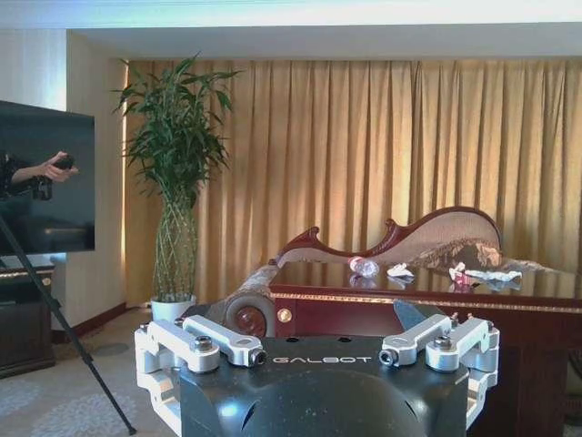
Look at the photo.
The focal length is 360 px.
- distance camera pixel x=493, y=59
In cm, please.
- Roughly 305.9 cm.
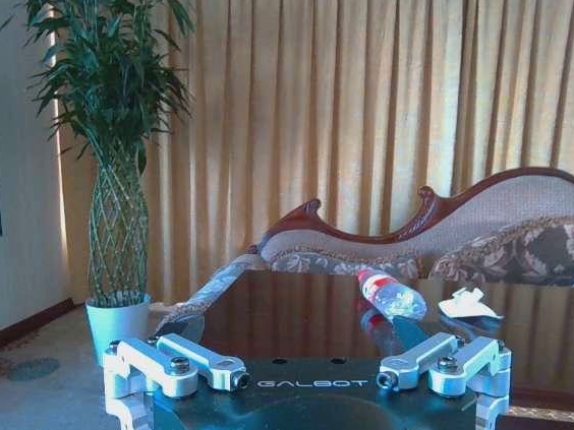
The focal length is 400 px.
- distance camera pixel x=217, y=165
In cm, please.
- Roughly 269.4 cm.
